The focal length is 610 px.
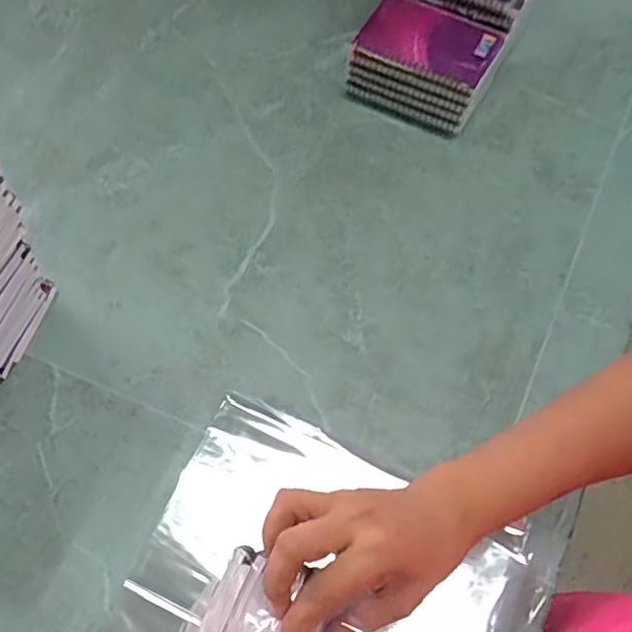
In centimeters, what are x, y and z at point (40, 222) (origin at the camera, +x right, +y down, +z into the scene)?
(-27.3, -9.0, 60.1)

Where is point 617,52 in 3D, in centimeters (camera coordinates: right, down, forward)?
(32.4, -27.7, 77.9)

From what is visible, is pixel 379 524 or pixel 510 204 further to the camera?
pixel 510 204

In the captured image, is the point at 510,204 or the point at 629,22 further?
the point at 629,22

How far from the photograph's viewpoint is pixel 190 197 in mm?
614

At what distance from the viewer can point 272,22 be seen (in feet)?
2.480

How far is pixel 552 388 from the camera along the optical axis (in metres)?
0.545

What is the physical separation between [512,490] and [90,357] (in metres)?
0.361

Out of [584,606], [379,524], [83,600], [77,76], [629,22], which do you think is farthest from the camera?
[629,22]

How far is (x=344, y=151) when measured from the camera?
67.6cm

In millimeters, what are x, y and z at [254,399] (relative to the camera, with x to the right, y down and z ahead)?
(-52, 71, 499)

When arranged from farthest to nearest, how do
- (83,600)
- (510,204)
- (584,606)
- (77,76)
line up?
(77,76), (510,204), (584,606), (83,600)

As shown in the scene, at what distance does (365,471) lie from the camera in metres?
0.461

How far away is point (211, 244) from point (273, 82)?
222mm

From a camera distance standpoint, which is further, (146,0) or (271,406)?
(146,0)

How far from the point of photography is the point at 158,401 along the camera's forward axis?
1.643 feet

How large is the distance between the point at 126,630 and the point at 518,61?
65.8cm

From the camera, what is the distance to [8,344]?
0.498 meters

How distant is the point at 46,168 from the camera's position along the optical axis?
0.640 metres

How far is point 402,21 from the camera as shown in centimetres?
69.0

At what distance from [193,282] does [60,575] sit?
11.10 inches

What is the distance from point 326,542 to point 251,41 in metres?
0.608

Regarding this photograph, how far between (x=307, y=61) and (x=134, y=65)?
18.8cm
